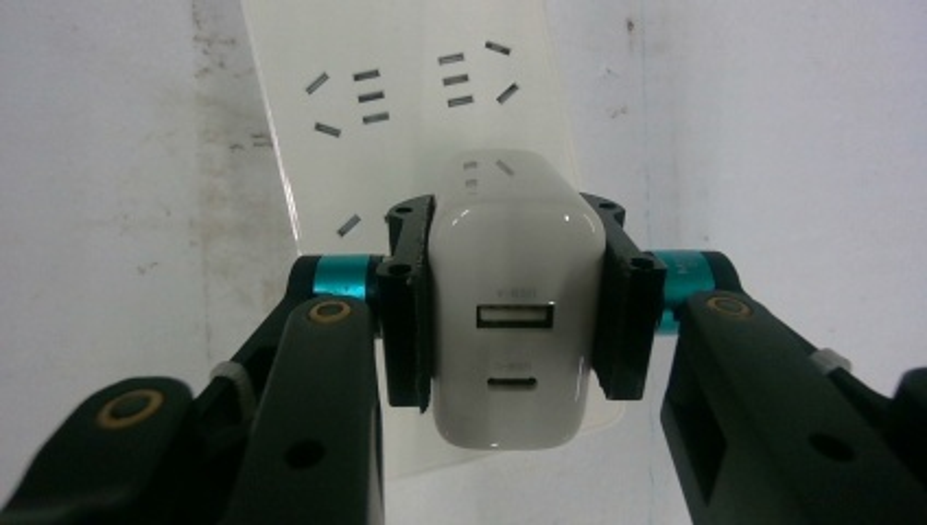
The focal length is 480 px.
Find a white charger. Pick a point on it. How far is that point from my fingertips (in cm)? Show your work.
Where the fingertips would meet: pixel (500, 289), depth: about 11.2 cm
White charger: pixel (517, 237), depth: about 8.1 cm
Forward = object depth - fingertip depth = 8.1 - 11.2 = -3.1 cm
Right of the fingertips: about 0.0 cm
Down from the fingertips: about -1.1 cm
Distance = sqrt(forward^2 + right^2 + down^2) = sqrt((-3.1)^2 + 0.0^2 + (-1.1)^2) = 3.3 cm
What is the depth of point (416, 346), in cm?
8.1
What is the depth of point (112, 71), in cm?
16.0
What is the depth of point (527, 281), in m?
0.08
